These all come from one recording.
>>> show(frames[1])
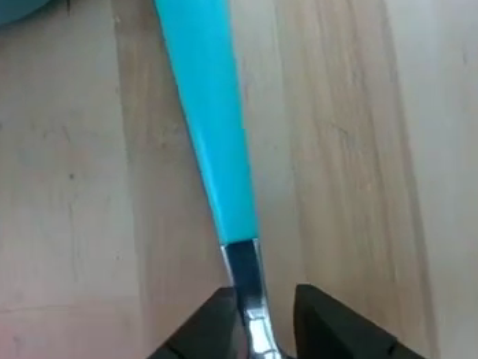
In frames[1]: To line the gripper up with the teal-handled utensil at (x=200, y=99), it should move 1.6cm left and 4.8cm up.
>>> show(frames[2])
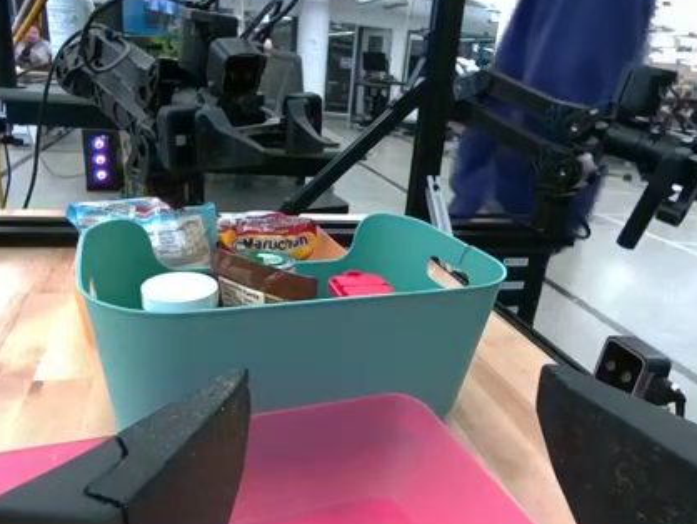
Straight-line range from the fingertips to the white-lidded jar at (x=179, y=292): 23.4cm.
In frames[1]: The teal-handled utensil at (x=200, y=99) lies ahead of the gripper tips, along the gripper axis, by 0.8cm.
